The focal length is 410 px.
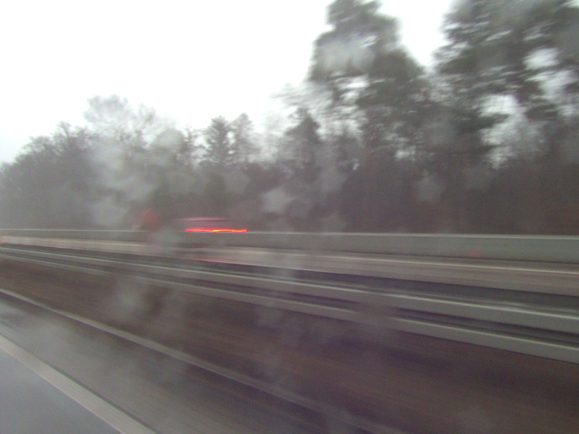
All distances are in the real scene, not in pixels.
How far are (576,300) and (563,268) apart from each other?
1.92ft

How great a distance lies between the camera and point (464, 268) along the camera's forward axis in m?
3.40

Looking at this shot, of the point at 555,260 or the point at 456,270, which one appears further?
the point at 456,270

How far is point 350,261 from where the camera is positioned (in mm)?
4096

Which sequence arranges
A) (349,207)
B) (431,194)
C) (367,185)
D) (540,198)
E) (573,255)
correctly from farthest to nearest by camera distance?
1. (367,185)
2. (431,194)
3. (540,198)
4. (349,207)
5. (573,255)

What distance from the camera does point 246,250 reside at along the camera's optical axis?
16.7ft

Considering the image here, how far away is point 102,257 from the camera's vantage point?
335 inches

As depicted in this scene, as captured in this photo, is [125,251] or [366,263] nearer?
[366,263]

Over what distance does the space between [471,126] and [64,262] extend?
42597 millimetres

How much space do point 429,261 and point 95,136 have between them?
243ft

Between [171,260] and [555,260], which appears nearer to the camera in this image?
[555,260]

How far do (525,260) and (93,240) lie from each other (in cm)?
775

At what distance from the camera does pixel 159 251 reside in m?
7.04

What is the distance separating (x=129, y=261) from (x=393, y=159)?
90.0 feet

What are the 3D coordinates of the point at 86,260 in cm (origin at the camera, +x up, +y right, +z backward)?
(-80, -383, -802)

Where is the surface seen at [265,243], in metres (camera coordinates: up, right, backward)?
(-0.31, -0.28, -4.92)

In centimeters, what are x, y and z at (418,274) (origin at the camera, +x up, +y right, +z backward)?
(-52, 120, -382)

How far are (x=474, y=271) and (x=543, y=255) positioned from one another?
0.53 meters

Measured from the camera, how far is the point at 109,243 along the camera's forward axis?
8.26 meters

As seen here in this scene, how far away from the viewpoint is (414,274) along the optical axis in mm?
3831

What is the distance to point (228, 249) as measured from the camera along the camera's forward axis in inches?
212

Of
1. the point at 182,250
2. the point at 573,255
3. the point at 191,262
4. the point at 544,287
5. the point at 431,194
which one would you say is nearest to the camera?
the point at 573,255

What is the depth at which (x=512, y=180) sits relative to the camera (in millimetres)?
28728
